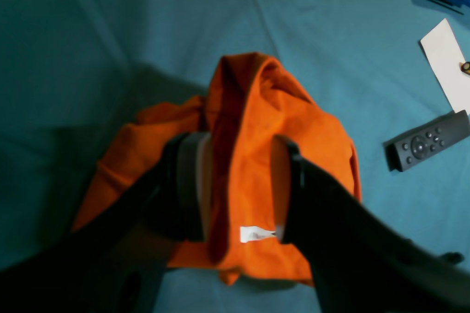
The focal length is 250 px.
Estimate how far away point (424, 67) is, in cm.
34.3
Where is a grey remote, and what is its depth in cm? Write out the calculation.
Position in the image: (435, 136)
Endpoints: (421, 125), (436, 153)
Apparent size = sqrt((436 - 421)**2 + (153 - 125)**2) = 32 px
True size ~ 4.1 cm
Distance from the camera = focal length * true size / apparent size = 250 * 4.1 / 32 = 32.0 cm
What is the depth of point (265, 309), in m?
0.241
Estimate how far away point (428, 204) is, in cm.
34.3
